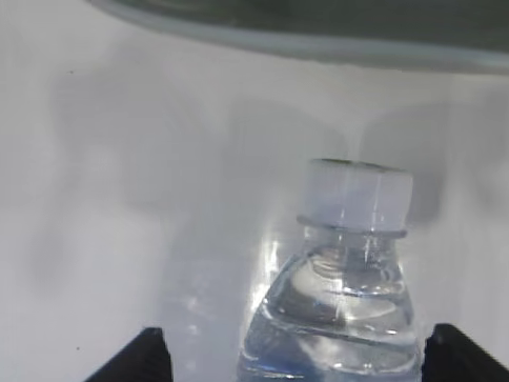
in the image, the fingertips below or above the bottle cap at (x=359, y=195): Below.
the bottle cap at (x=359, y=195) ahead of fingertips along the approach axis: 0.03 meters.
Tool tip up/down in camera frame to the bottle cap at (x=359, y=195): Up.
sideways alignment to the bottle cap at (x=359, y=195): Right: 0.02 meters.
